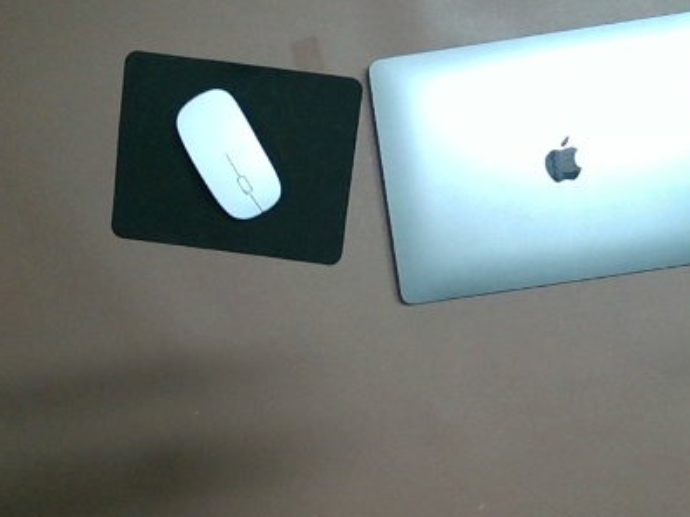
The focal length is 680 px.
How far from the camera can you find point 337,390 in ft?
2.006

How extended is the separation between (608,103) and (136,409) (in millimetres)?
500

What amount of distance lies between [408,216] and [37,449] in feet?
1.342

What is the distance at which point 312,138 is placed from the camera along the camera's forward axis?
592 mm

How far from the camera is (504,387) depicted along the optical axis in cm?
60.5

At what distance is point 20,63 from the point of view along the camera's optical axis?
0.599m

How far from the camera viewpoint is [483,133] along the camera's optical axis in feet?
1.907

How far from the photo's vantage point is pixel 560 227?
23.04 inches

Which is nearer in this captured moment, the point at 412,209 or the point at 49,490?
the point at 412,209

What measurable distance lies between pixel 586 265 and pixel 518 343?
91mm

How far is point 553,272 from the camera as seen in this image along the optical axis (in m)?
0.589

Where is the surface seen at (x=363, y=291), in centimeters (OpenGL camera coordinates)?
(1.7, -3.0, -60.3)

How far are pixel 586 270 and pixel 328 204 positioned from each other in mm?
233

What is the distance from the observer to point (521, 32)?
0.579m

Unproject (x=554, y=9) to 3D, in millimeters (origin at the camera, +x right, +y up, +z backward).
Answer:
(177, 210, -576)

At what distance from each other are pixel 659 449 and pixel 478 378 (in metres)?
0.181

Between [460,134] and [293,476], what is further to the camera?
[293,476]

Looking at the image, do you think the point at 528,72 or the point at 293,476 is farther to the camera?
the point at 293,476

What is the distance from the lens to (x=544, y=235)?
58.7cm

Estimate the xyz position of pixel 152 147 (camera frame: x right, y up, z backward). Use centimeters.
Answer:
(-16.8, 9.7, -60.0)

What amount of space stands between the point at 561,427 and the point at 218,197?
37.0 centimetres
